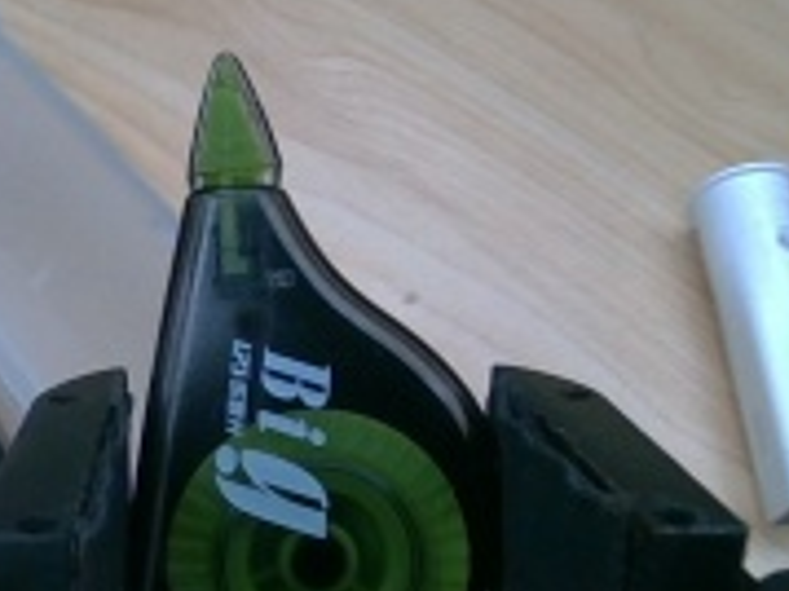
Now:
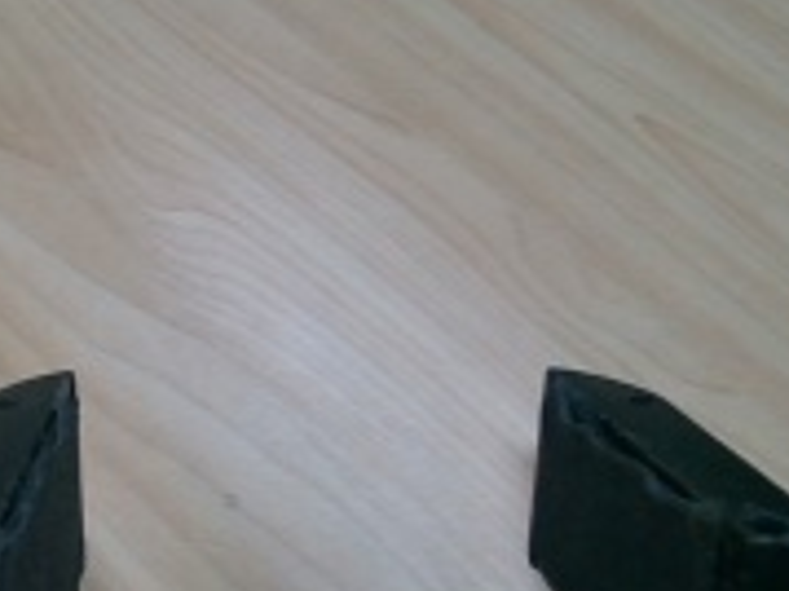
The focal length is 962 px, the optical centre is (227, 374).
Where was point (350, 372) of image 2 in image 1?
[502, 182]
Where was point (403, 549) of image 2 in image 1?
[568, 324]
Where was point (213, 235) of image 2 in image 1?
[361, 76]
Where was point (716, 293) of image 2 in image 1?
out of view
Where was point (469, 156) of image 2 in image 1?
out of view
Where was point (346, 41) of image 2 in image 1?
out of view
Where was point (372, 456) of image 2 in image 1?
[531, 251]
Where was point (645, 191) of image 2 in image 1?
out of view
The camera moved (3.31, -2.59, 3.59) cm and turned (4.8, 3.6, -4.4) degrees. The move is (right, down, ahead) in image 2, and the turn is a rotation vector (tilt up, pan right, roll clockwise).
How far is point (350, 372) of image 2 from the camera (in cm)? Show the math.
In image 1: (502, 182)
Lens distortion: small
With the camera's turn undone = (502, 182) rotated by (-4.8, -3.6, 4.4) degrees = (445, 286)
Shift in x = 445 - 350 = 95 px
Pixels from centre = 445 - 227 = 218 px
Depth = (focal length * move right - pixels from centre * move ahead) / shift = (962 * 3.31 - 218 * 3.59) / 95 = (3184.22 - 782.62) / 95 = 2401.6 / 95 = 25.3 cm
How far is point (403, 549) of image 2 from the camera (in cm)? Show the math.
In image 1: (568, 324)
Lens distortion: small
With the camera's turn undone = (568, 324) rotated by (-4.8, -3.6, 4.4) degrees = (501, 428)
Shift in y = 428 - 549 = -121 px
Pixels from centre = 428 - 374 = 54 px
Depth = (focal length * move down - pixels from centre * move ahead) / shift = (962 * (-2.59) - 54 * 3.59) / (-121) = (-2491.58 - 193.86) / (-121) = -2685.44 / (-121) = 22.2 cm
